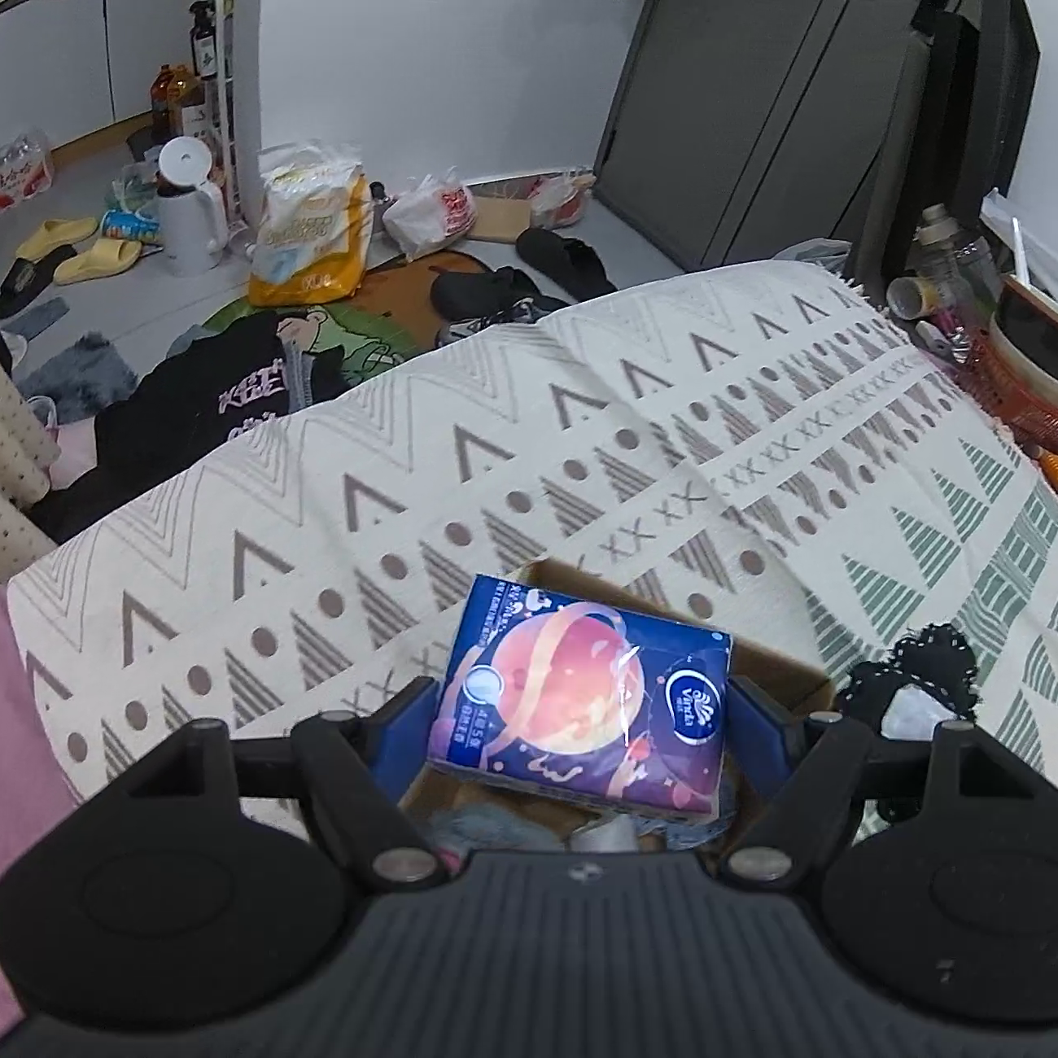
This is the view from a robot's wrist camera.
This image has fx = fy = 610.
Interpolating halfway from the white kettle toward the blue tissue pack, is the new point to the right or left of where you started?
right

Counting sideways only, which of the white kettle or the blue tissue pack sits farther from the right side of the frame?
the white kettle

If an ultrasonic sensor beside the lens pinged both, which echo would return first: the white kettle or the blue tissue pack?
the blue tissue pack

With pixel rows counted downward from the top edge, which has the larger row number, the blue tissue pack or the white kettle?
the blue tissue pack

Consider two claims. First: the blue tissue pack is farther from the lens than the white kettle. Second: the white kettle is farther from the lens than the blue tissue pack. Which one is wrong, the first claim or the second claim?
the first claim

